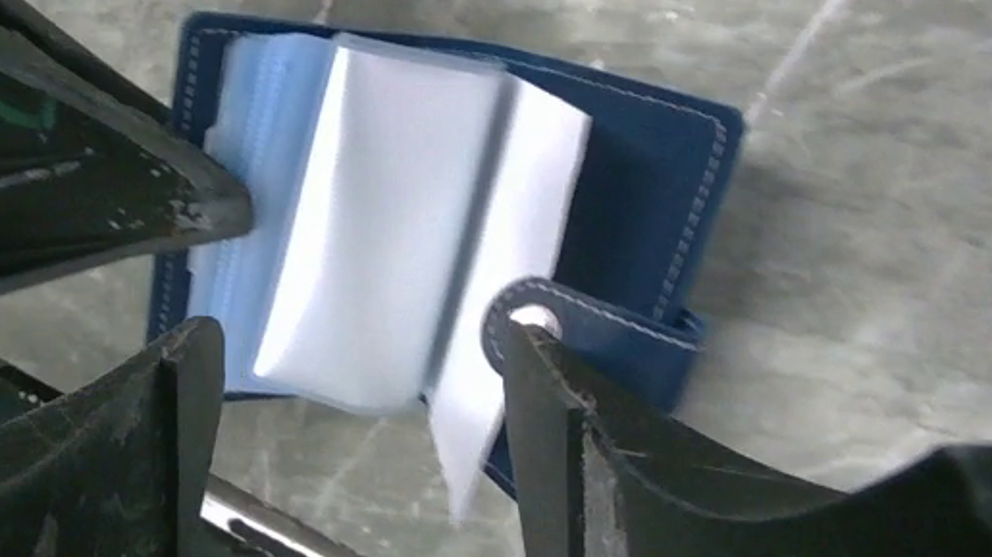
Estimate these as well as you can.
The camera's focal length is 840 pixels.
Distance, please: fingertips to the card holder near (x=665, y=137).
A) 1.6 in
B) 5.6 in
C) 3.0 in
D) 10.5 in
C
